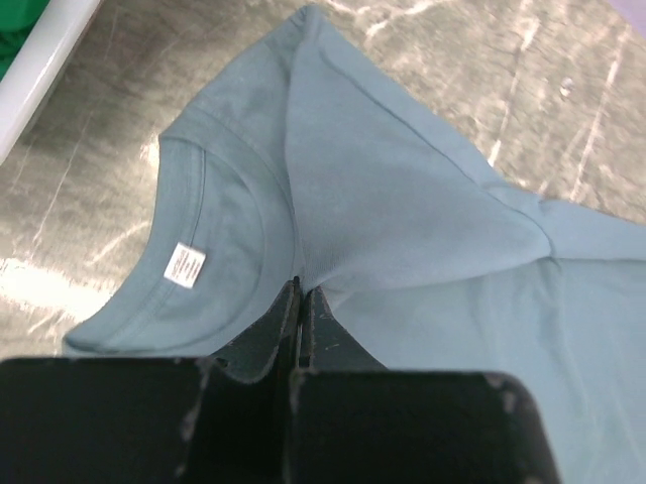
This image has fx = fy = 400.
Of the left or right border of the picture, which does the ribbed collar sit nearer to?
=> left
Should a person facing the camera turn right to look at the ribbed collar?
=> yes
